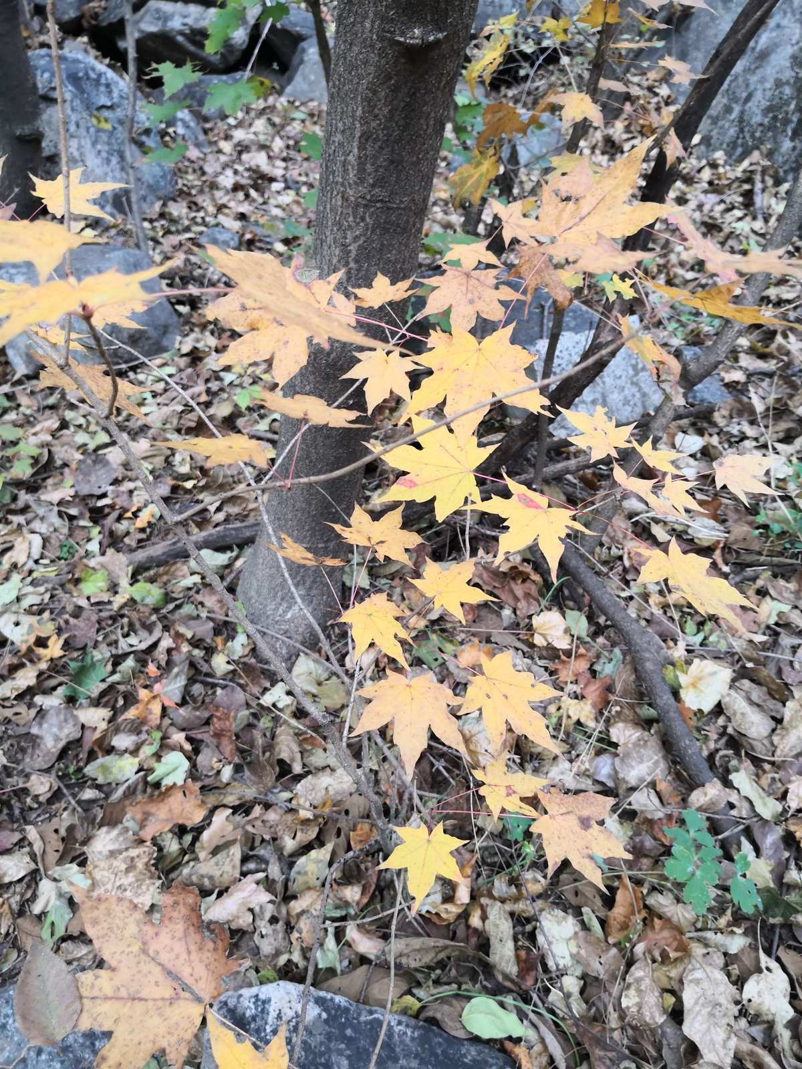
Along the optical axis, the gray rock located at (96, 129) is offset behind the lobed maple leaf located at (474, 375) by 94.8 centimeters.
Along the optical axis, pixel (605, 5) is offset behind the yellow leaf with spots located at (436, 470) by 9.6 centimeters.
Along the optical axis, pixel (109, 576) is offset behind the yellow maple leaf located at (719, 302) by 38.3 centimeters.
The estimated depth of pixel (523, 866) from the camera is 53.8 centimeters.
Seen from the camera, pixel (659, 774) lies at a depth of 58.6 centimeters.
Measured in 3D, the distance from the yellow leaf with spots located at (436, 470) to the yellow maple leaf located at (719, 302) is 18.0 centimeters.
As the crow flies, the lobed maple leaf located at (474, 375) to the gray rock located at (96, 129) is 134.1 centimeters.
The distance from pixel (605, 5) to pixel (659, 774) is 60.8 centimeters.
